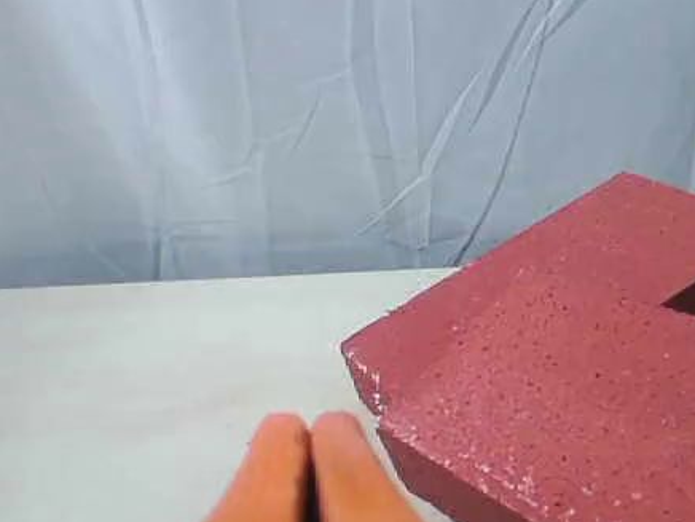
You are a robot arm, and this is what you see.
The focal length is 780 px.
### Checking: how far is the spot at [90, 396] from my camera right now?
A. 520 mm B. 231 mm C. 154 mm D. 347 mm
A. 520 mm

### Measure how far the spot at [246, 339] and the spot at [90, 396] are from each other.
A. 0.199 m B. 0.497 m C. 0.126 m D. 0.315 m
C. 0.126 m

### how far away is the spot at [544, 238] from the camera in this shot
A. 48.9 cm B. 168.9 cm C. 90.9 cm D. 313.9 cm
A. 48.9 cm

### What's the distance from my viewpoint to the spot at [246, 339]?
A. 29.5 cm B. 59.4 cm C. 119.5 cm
B. 59.4 cm

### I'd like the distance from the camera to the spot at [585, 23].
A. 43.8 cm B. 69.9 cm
B. 69.9 cm

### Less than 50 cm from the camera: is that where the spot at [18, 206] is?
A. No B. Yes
A. No

